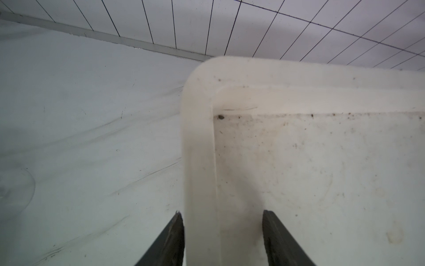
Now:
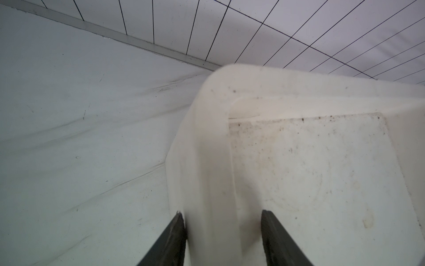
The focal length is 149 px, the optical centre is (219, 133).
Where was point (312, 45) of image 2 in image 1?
[336, 27]
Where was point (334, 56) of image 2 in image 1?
[364, 35]
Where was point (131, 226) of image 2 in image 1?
[161, 211]
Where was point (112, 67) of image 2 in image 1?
[142, 72]
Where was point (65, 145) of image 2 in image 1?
[108, 140]
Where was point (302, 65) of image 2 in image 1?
[326, 50]
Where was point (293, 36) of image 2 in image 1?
[313, 20]
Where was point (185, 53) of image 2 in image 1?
[204, 53]
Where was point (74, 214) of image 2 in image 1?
[116, 196]
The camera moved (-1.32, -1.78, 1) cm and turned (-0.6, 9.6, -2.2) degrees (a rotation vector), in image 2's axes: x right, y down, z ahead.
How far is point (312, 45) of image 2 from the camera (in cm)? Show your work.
In image 1: (336, 27)
Lens distortion: small, but non-square pixels can throw off triangulation
Depth ~ 34.3 cm
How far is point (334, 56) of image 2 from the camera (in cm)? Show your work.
In image 1: (364, 35)
Lens distortion: small, but non-square pixels can throw off triangulation
Depth ~ 36.6 cm
